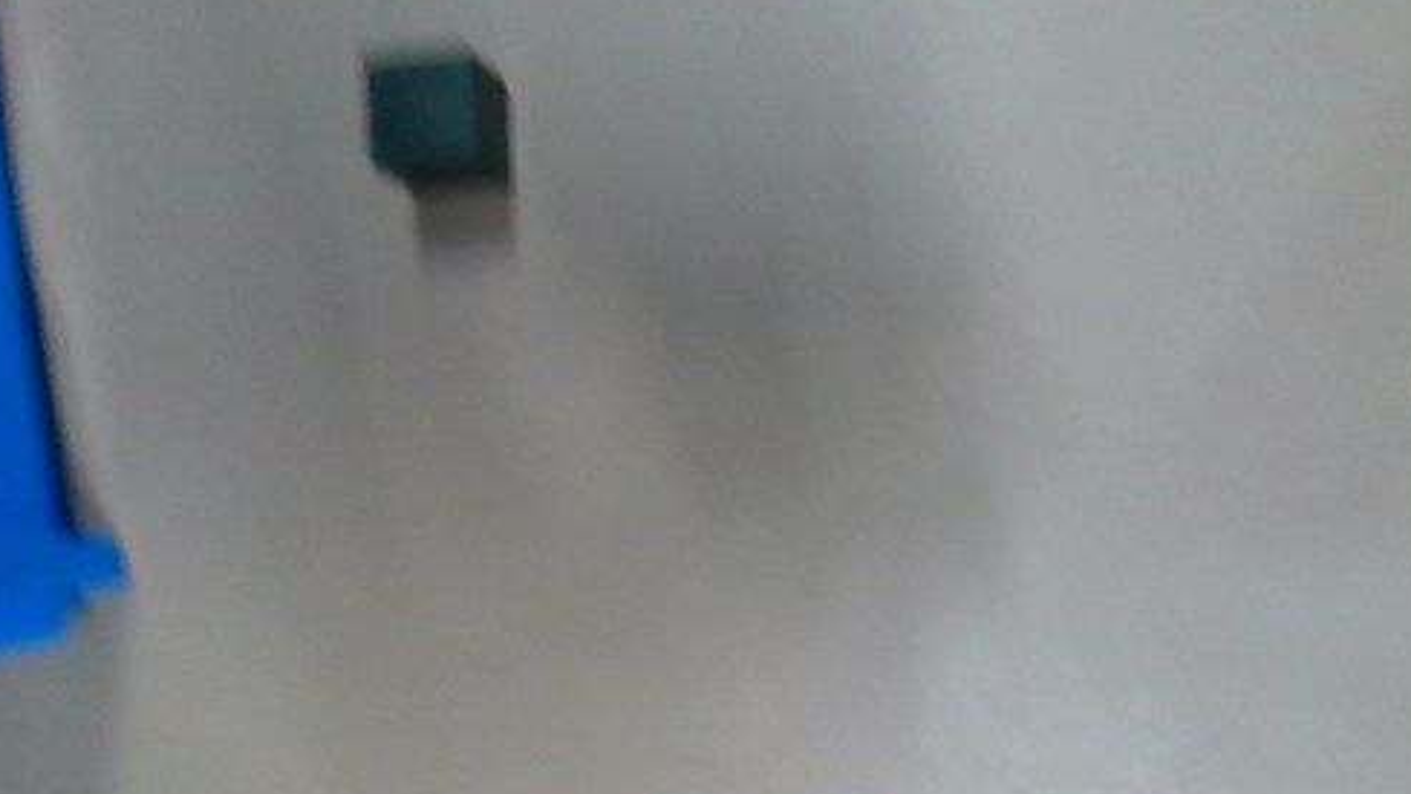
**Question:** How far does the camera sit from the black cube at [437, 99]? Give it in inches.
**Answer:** Roughly 13.4 in.

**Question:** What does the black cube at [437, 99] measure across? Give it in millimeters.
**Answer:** Roughly 42 mm.

